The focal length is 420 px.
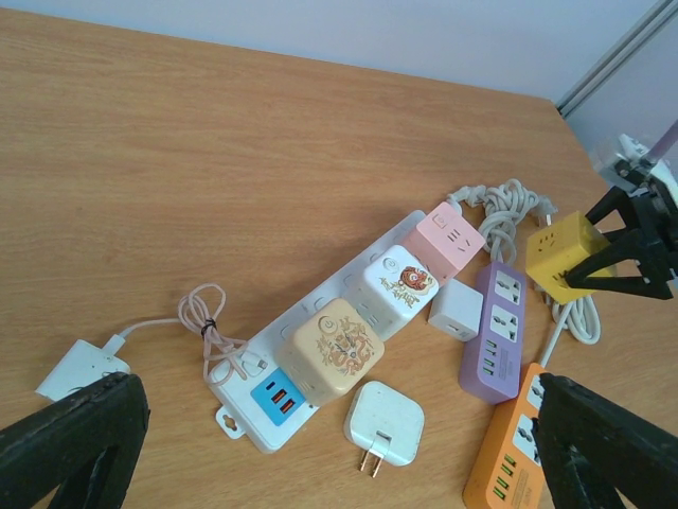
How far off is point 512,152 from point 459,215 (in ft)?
1.111

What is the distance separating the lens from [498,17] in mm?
637

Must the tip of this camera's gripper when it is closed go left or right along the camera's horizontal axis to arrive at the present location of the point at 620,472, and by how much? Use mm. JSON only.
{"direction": "right", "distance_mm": 45}

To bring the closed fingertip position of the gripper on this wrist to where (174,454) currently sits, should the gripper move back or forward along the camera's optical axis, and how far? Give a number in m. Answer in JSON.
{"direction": "forward", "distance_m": 0.209}

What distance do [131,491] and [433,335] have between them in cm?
30.1

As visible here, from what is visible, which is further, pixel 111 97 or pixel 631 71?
pixel 631 71

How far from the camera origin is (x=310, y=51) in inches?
24.06

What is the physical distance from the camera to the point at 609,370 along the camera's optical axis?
50.6 centimetres

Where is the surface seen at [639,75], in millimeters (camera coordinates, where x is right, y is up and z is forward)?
(545, 315, 736)

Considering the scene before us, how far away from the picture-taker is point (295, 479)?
12.75 inches

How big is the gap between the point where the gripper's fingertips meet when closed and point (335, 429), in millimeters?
285

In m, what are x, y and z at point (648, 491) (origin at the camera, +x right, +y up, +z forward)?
(0.046, -0.035, 0.061)

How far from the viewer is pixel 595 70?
78.6cm

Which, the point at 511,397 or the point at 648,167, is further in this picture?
the point at 511,397

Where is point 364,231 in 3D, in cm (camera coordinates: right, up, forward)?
(3.4, 2.3, 48.0)

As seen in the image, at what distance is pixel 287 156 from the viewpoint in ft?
1.635

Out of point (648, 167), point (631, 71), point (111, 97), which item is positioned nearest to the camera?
point (648, 167)

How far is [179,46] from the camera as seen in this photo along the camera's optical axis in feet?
1.735

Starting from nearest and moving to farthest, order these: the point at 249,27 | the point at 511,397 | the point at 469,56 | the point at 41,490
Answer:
1. the point at 41,490
2. the point at 511,397
3. the point at 249,27
4. the point at 469,56

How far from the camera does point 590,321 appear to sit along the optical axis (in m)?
0.514

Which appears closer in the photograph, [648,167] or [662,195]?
[648,167]

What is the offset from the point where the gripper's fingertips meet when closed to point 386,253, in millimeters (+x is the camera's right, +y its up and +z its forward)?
(43, 32, 263)

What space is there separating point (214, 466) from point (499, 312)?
0.318 m

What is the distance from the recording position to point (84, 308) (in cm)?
33.4

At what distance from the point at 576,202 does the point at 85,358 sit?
0.708 meters

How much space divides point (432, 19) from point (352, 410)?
1.840 ft

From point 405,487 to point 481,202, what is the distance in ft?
1.215
